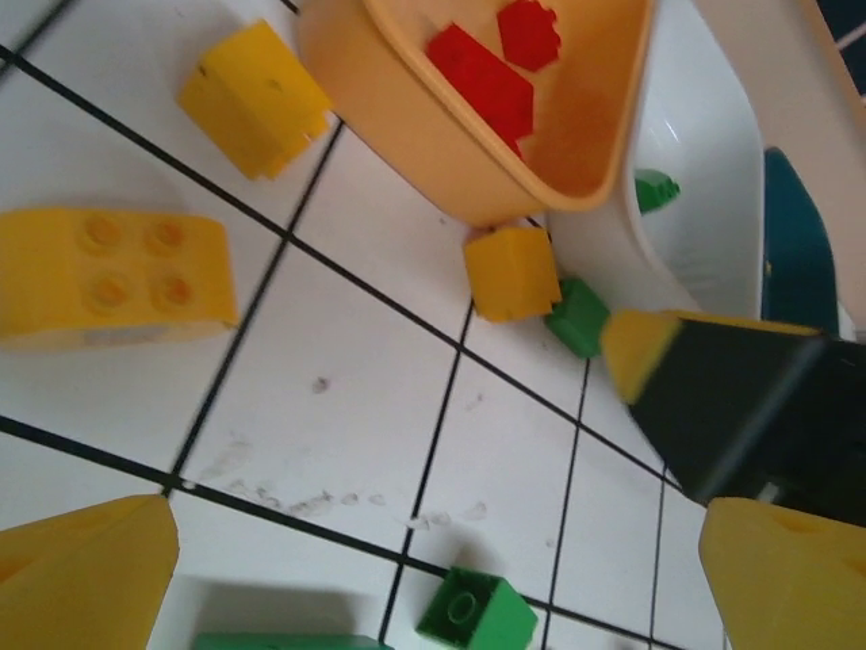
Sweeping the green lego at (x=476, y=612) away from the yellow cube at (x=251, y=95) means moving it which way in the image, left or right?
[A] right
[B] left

A

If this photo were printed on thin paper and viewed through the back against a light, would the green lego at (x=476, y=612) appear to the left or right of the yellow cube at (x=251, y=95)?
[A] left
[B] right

A

